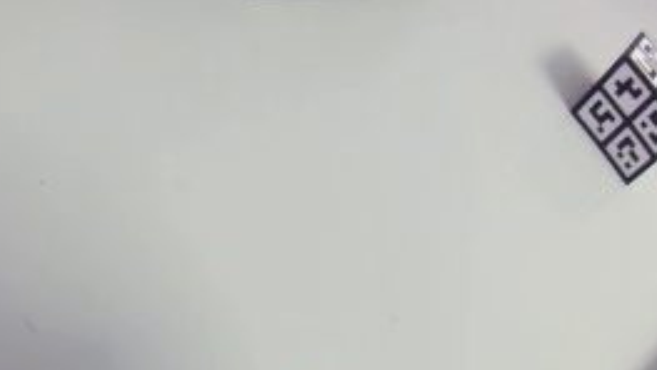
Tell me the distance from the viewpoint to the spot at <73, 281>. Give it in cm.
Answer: 18.0
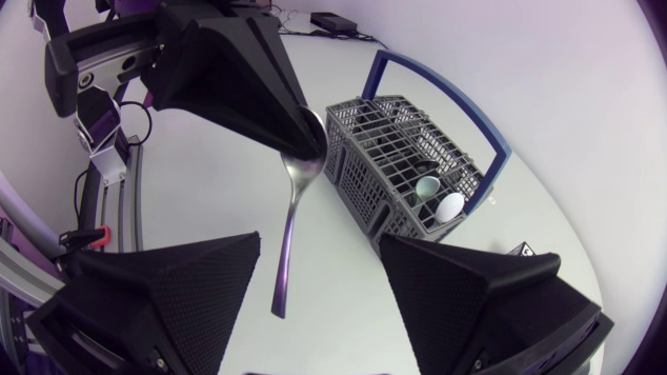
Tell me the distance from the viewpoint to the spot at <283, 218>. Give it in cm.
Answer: 34.0
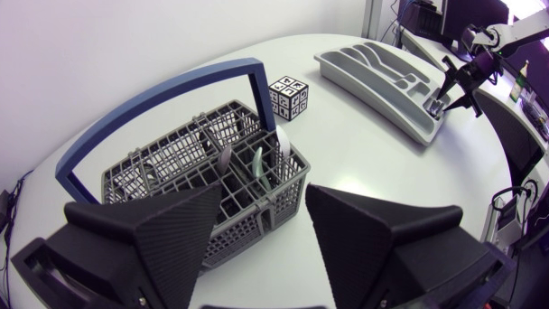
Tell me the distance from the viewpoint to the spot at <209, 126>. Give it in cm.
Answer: 24.1
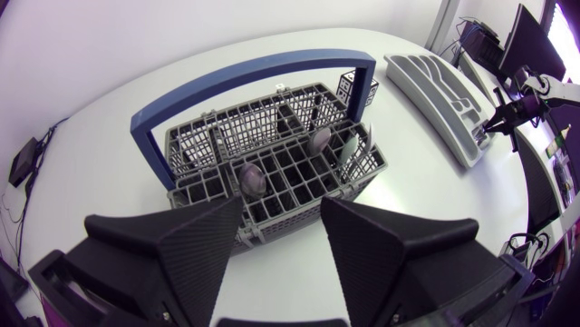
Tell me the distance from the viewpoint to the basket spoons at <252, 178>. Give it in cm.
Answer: 17.3
